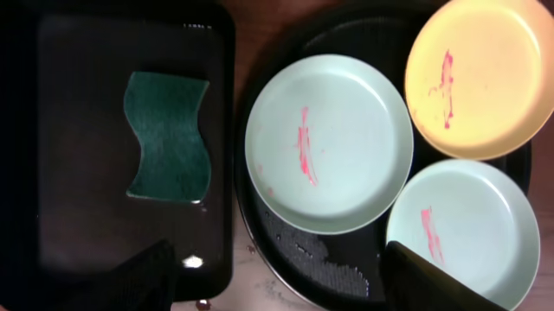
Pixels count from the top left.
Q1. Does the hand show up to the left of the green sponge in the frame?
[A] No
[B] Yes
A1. [A]

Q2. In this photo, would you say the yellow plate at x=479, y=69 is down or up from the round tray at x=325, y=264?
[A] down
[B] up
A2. [B]

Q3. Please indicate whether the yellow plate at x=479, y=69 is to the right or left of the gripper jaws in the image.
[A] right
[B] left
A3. [A]

